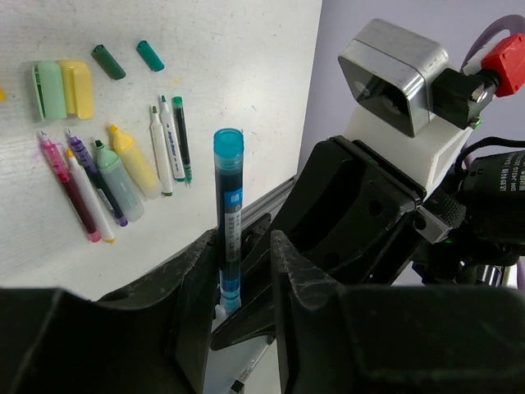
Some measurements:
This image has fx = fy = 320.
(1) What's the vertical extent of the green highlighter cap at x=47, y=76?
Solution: I'd say 2.1 centimetres.
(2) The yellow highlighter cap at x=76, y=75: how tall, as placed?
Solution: It stands 1.9 centimetres high.
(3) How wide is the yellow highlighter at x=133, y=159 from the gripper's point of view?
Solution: Approximately 2.4 centimetres.
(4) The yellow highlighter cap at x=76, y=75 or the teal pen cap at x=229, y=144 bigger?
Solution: The yellow highlighter cap is physically larger.
